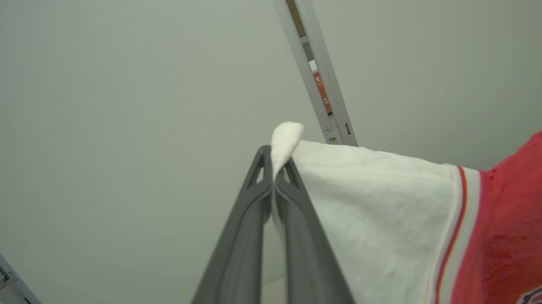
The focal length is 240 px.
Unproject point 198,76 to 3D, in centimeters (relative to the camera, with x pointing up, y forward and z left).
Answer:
(19.0, 57.8, 18.3)

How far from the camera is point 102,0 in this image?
50.0 centimetres

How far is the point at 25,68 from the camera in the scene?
516 mm

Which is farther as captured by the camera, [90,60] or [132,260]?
[132,260]

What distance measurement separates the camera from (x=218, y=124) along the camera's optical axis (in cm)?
61.8

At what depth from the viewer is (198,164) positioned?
25.20 inches

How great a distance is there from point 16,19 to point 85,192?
44.9cm

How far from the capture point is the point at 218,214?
2.259 ft

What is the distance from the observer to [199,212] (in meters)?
0.680

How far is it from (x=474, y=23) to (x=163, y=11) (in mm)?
815

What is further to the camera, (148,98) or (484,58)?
(484,58)

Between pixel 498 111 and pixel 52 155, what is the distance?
1.272 m

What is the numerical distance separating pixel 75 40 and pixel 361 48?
700 millimetres

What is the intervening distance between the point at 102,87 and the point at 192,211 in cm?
40.0

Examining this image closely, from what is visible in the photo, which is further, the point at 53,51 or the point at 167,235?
the point at 167,235

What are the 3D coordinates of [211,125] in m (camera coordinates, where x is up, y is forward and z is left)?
(0.070, 0.616, 0.158)

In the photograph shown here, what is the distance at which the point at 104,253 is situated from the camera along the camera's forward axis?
67.9cm

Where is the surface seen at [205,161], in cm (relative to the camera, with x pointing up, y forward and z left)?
(-2.6, 64.1, 17.9)

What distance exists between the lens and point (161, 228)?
679 millimetres

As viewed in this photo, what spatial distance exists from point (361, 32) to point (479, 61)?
36.8 centimetres

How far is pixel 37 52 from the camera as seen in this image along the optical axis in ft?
1.675
